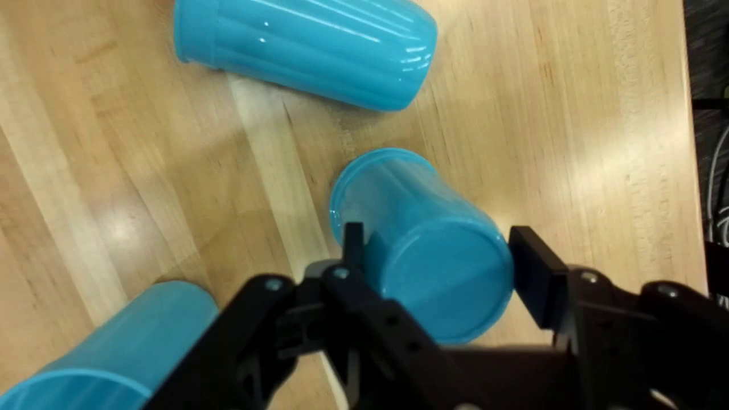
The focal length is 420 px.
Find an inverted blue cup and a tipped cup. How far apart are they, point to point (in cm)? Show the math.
Inverted blue cup: at (450, 285), depth ≈ 14.7 cm
Tipped cup: at (308, 51), depth ≈ 20.0 cm
Difference in the image plane ≈ 11.6 cm
Depth difference = 20.0 - 14.7 = 5.3 cm
Total distance = sqrt(difference in the image plane^2 + depth difference^2) = sqrt(11.6^2 + 5.3^2) = 12.8 cm
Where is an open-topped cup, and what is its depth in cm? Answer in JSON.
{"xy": [131, 336], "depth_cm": 17.8}
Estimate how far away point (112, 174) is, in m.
0.26
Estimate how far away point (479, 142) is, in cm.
27.9
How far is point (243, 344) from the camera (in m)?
0.09
